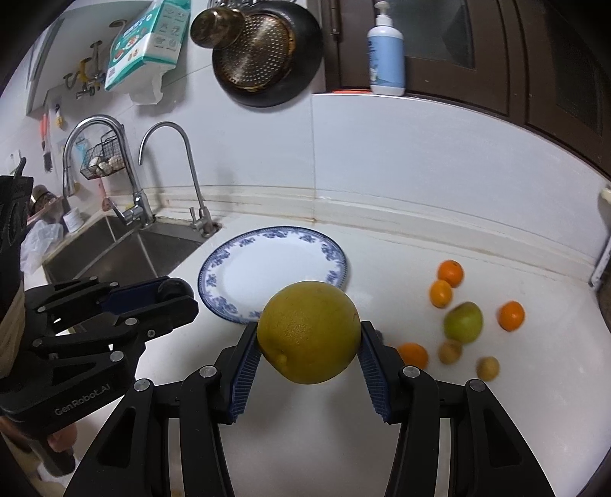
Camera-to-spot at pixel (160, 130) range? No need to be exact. 47 centimeters
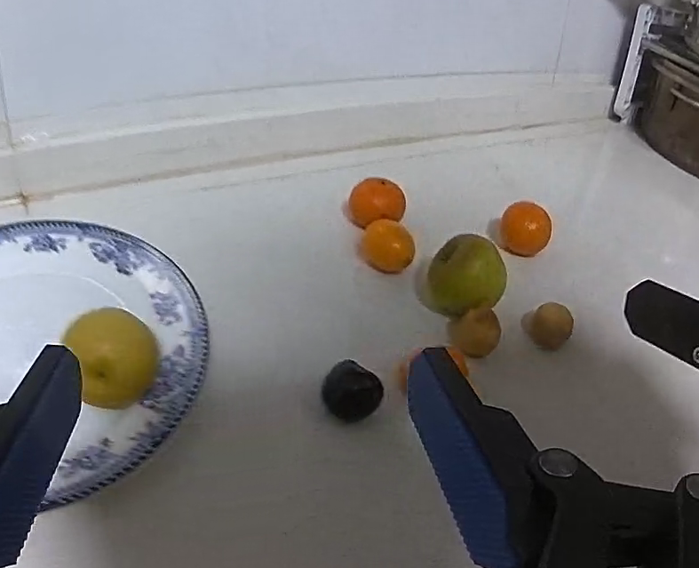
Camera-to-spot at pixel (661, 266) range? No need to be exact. 42 centimeters
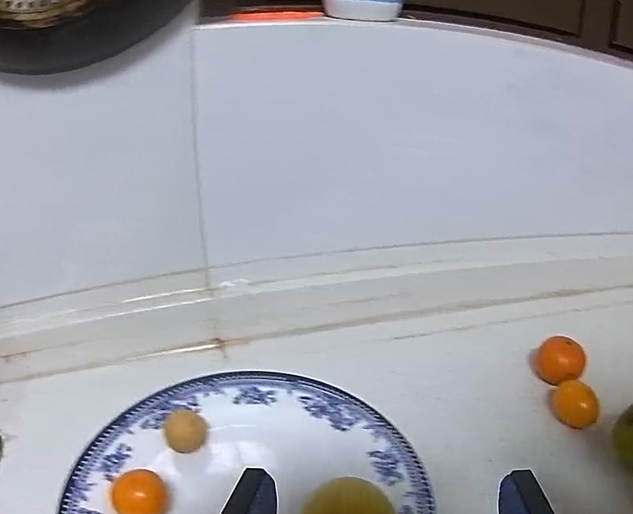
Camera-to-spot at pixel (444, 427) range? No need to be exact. 32 centimeters
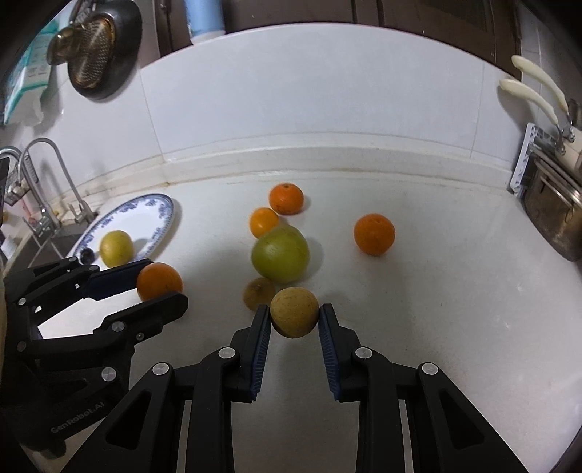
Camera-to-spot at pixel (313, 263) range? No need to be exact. 21 centimeters
